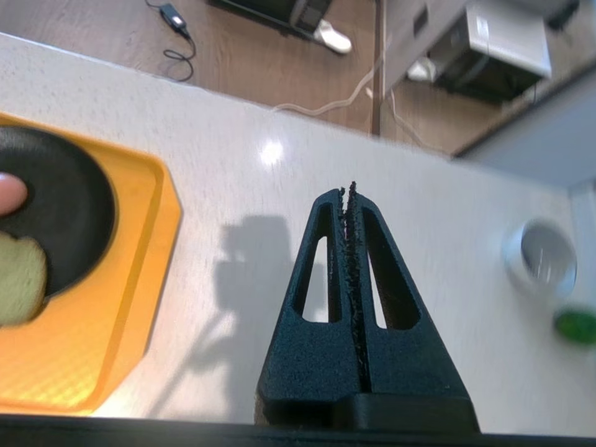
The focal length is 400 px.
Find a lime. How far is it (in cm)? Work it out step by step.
Pixel: (581, 327)
Edge pixels: (578, 344), (584, 306)
Size in pixels = sqrt((584 - 578)**2 + (344 - 306)**2) = 38 px
Actual size ~ 6.3 cm
Depth = focal length * actual size / size in pixels = 400 * 6.3 / 38 = 66.3 cm
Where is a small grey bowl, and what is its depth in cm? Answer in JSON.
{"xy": [542, 256], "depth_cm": 64.4}
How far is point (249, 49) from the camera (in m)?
1.572
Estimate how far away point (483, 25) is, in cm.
158.2
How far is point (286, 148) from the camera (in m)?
0.564
